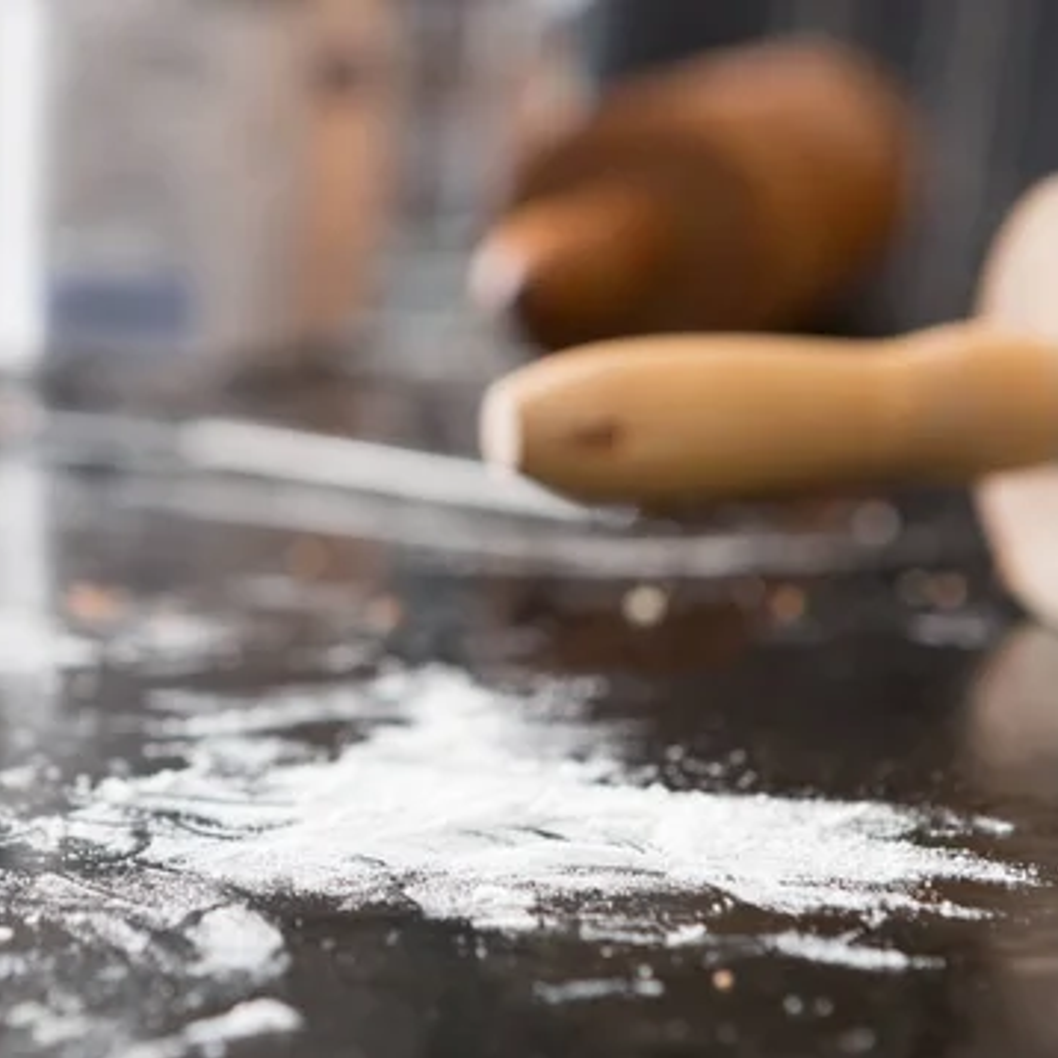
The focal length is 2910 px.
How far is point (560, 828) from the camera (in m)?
0.40
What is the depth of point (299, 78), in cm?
75.7
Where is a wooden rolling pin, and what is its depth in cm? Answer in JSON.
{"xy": [707, 199], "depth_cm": 71.6}
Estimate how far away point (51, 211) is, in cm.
73.7
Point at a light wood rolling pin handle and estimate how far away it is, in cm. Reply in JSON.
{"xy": [784, 415], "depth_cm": 45.9}
